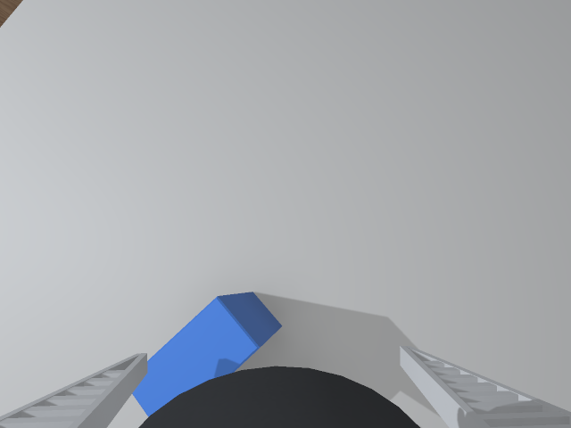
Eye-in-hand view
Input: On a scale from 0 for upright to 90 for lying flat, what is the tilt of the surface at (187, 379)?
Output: ~90°
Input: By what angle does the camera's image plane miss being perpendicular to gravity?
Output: ~13°
